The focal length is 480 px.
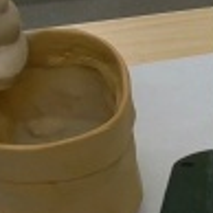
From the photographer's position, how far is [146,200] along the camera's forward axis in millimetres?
247

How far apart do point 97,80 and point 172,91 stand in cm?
9.2

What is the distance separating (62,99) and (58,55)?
0.03 metres

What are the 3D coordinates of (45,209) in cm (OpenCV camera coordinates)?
(-2.3, 4.1, 19.7)

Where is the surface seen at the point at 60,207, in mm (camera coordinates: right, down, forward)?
(-18, 40, 197)

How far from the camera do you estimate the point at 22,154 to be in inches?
6.93

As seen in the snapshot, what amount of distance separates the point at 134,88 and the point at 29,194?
144 mm

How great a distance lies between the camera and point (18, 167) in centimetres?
18.1

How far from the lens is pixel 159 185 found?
0.25 m

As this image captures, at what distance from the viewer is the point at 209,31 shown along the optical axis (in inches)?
16.06

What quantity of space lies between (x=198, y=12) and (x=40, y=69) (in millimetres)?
235

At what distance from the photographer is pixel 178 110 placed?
0.30 metres

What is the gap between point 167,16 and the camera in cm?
43.3

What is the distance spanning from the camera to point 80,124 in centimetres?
26.8

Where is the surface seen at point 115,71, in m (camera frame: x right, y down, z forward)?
(0.005, -0.015, 0.214)

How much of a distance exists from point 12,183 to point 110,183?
37mm

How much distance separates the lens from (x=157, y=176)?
25.9 centimetres
